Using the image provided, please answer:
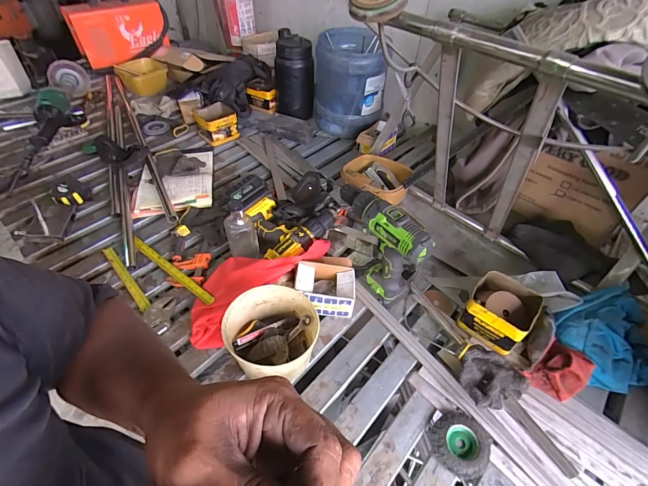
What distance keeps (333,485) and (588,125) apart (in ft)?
2.464

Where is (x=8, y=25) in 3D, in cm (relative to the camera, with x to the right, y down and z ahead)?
(-156.1, -107.5, 165.2)

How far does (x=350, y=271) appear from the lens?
72.1 centimetres

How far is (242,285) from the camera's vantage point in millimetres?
703

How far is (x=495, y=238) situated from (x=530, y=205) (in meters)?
0.149

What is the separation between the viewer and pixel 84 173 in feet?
3.316

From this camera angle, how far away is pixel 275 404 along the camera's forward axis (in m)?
0.204

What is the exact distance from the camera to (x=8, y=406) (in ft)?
0.639

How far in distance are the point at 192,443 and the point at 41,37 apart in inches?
107.39

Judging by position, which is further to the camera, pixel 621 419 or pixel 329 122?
pixel 329 122

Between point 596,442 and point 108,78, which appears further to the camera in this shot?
point 108,78

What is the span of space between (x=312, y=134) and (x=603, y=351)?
39.48 inches

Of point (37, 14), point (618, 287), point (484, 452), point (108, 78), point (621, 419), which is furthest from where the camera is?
point (37, 14)

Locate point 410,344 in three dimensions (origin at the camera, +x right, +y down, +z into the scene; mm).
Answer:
(176, 206, 680)

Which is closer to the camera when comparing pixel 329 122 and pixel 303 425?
pixel 303 425

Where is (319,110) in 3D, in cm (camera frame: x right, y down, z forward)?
(-1.4, -46.2, 116.3)

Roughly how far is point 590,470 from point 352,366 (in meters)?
0.416

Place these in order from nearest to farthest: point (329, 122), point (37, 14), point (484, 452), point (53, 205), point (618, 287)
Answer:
1. point (484, 452)
2. point (618, 287)
3. point (53, 205)
4. point (329, 122)
5. point (37, 14)

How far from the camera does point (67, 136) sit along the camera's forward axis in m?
1.127

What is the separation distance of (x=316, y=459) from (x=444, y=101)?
1.969 ft

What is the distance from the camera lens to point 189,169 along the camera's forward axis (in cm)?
101.2

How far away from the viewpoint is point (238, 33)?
1397 mm

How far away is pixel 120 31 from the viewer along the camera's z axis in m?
1.463
